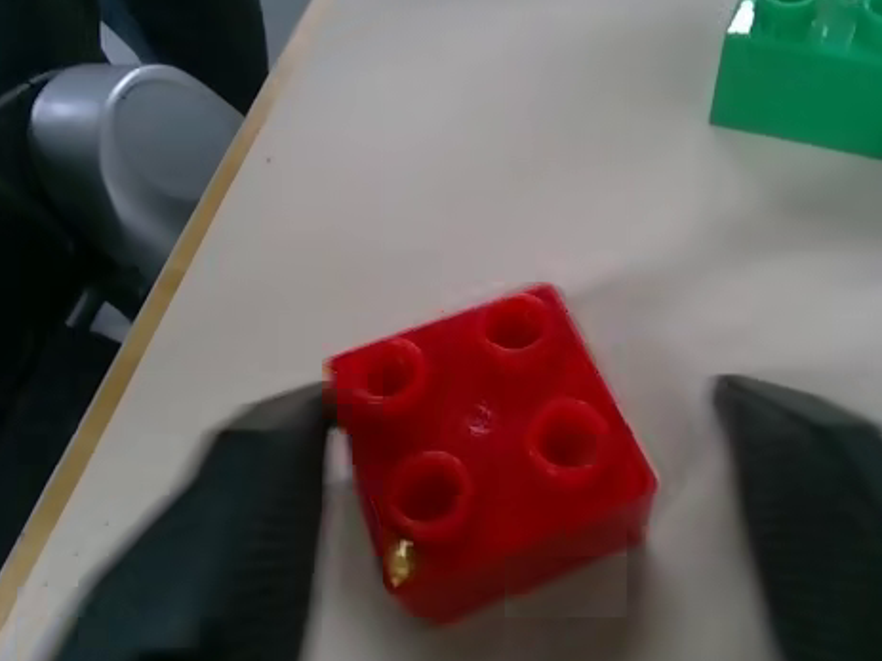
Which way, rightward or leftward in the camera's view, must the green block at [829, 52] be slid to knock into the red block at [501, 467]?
leftward
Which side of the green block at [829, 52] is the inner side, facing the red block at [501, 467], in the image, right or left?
left
